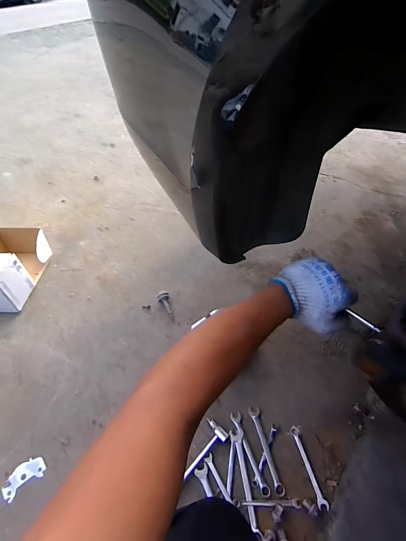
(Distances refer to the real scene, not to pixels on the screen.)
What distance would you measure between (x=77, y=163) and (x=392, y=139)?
2.110 m

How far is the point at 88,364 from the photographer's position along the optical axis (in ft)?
3.078

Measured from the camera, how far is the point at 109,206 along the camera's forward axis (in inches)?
60.71

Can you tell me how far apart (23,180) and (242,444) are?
1829 mm

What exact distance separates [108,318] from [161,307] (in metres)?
0.199

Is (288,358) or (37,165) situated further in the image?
(37,165)

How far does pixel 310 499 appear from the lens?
2.292ft

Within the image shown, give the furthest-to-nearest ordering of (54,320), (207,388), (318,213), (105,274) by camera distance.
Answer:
1. (318,213)
2. (105,274)
3. (54,320)
4. (207,388)

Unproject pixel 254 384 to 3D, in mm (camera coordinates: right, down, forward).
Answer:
(155, 341, 885)

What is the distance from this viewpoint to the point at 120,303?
3.665ft

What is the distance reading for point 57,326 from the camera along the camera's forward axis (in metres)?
1.055

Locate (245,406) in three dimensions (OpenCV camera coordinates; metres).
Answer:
(0.123, 0.390, 0.845)

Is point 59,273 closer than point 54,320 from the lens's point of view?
No

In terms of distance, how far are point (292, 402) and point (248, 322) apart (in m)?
0.622

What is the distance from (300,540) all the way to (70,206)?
1.672 m

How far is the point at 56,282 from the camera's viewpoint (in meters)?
1.194

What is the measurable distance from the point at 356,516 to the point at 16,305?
1.195m

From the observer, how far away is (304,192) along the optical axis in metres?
0.553

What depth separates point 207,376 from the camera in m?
0.309

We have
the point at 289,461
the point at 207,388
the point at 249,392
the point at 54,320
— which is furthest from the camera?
the point at 54,320

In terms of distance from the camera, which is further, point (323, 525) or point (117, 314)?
point (117, 314)

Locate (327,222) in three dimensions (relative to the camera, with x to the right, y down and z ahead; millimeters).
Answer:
(609, -234, 1436)

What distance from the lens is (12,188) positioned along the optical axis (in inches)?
67.85
